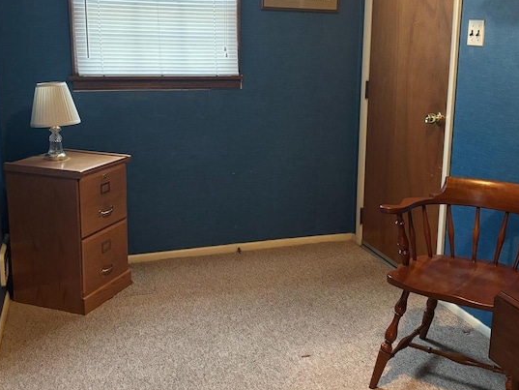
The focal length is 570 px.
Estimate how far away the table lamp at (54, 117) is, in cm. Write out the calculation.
Opposite edges: (55, 81), (55, 160)
True size: about 38.1 cm
Size in pixels = 160 - 81 = 79 px
Depth = focal length * true size / size in pixels = 570 * 38.1 / 79 = 274.9 cm
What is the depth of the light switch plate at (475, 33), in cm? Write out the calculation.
Opposite edges: (476, 19), (474, 47)
True size: about 12.4 cm
Size in pixels = sqrt((476 - 474)^2 + (47 - 19)^2) = 28 px
Depth = focal length * true size / size in pixels = 570 * 12.4 / 28 = 252.4 cm
